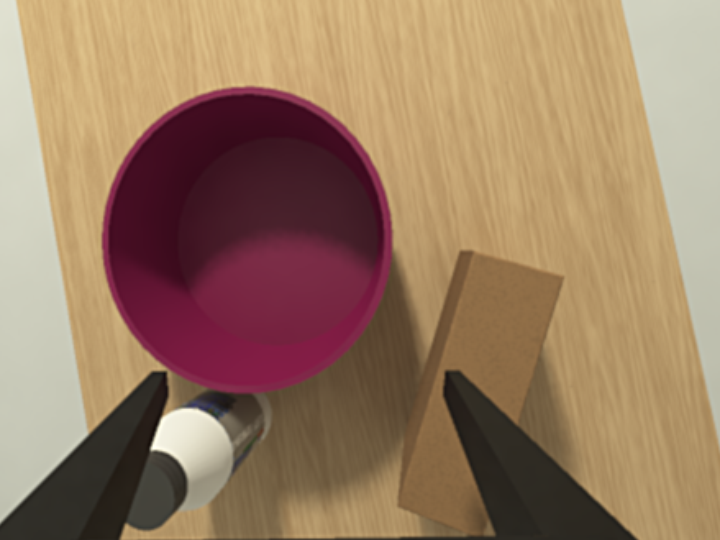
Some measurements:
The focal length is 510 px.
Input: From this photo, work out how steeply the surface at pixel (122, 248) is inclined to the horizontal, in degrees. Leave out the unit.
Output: 85
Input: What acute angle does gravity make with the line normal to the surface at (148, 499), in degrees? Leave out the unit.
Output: 0
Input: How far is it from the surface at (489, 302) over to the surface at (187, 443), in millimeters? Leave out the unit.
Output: 154
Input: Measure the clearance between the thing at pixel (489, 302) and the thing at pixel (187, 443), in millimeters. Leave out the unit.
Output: 84
